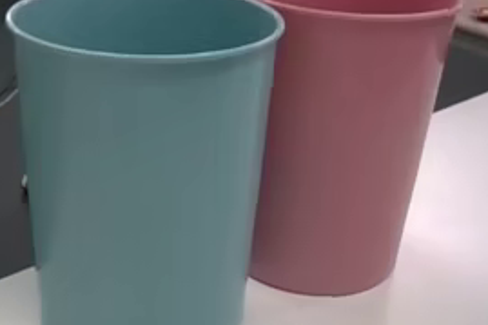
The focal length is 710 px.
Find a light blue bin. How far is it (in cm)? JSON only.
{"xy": [140, 167], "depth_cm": 38.8}
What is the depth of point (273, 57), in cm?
40.6
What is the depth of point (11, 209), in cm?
232.2
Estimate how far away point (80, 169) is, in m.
0.40
